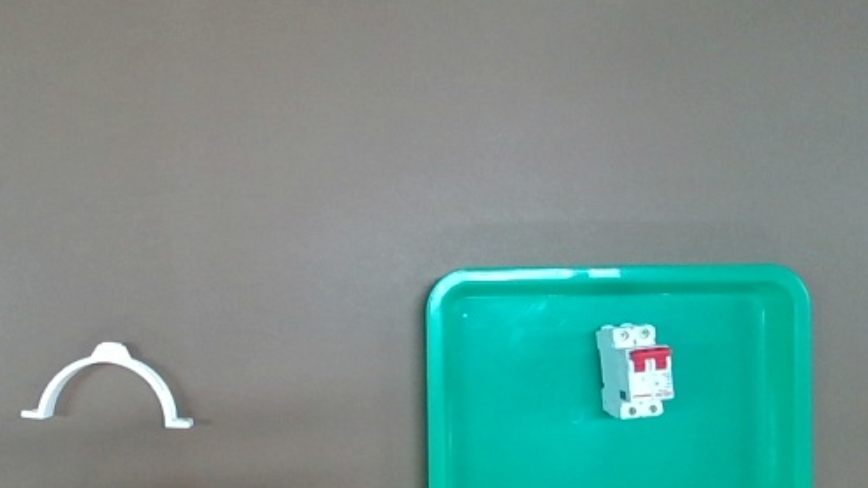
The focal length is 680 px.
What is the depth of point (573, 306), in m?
0.61
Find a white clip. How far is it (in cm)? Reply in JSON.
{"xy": [109, 353], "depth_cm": 60.5}
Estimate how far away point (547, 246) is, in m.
0.61
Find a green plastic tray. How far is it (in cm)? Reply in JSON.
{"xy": [550, 483], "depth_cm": 61.4}
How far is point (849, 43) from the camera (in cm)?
60.5
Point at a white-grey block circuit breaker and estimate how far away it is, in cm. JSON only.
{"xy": [636, 362], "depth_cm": 54.3}
